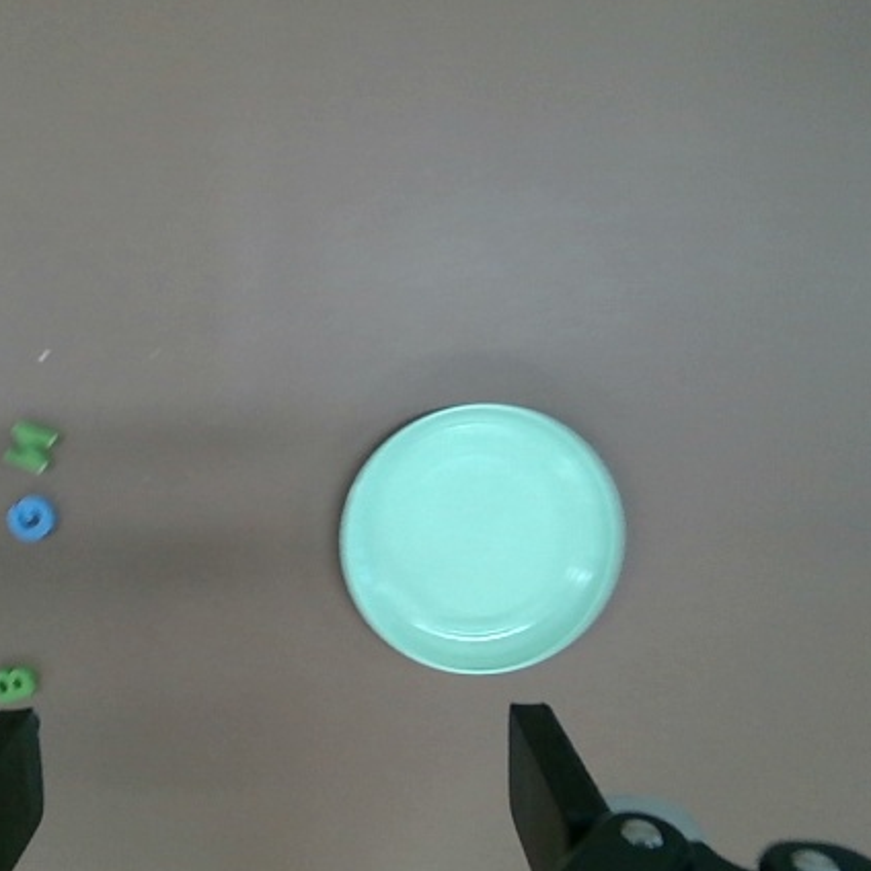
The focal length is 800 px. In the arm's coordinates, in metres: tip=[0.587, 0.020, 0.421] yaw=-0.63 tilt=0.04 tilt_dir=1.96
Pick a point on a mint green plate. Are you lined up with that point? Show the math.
Mint green plate: pixel (483, 518)
Where the gripper would land: (325, 456)
Gap right in the image ≈ 0.116 m
Gap up in the image ≈ -0.047 m
Image right, in the arm's axes = (cos(yaw), sin(yaw)) = (cos(-0.63), sin(-0.63)) = (0.808, -0.589)
Image up, in the arm's axes = (-sin(yaw), cos(yaw)) = (0.589, 0.808)
Move = gap right × image right + gap up × image up = 0.116 × (0.808, -0.589) + (-0.047) × (0.589, 0.808) = (0.066, -0.106) m
New position = tip + move = (0.587, 0.020) + (0.066, -0.106) = (0.653, -0.086) m
Distance to move = √(0.066² + (-0.106)²) = 0.125 m
Lined up (within 0.02 m)? 0.125 ≥ 0.02, so no
